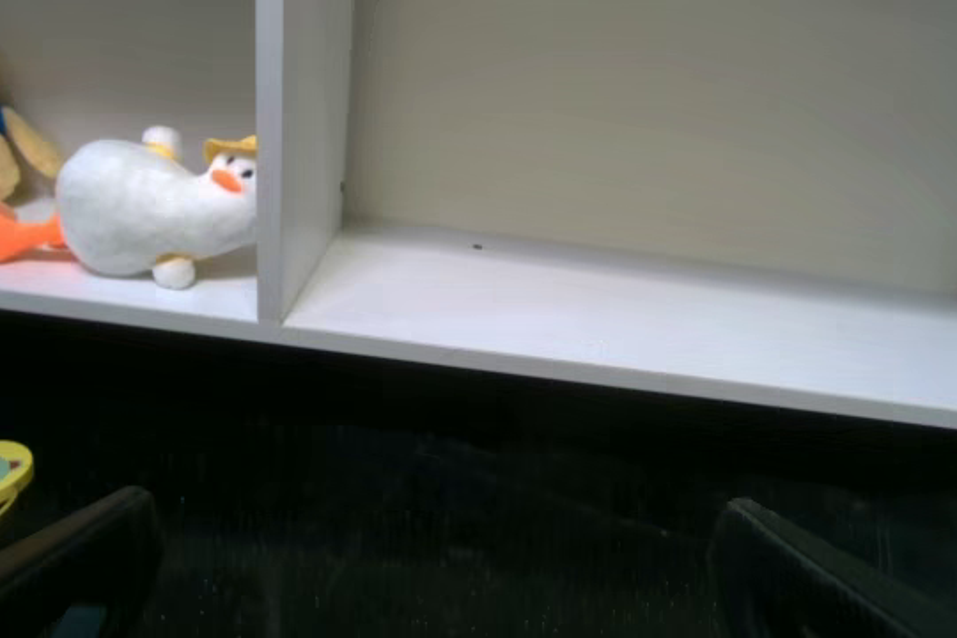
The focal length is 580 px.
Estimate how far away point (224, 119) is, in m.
0.431
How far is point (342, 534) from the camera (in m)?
0.311
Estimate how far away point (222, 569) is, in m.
0.282
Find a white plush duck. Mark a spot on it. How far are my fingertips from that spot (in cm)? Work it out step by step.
Where the fingertips would meet: at (438, 503), depth ≈ 9.9 cm
White plush duck: at (149, 218), depth ≈ 32.1 cm
Forward = object depth − fingertip depth = 32.1 − 9.9 = 22.2 cm
Right of the fingertips ≈ -15.9 cm
Down from the fingertips ≈ -8.9 cm
Distance = √(forward² + right² + down²) = √(22.2² + (-15.9)² + (-8.9)²) = 28.7 cm
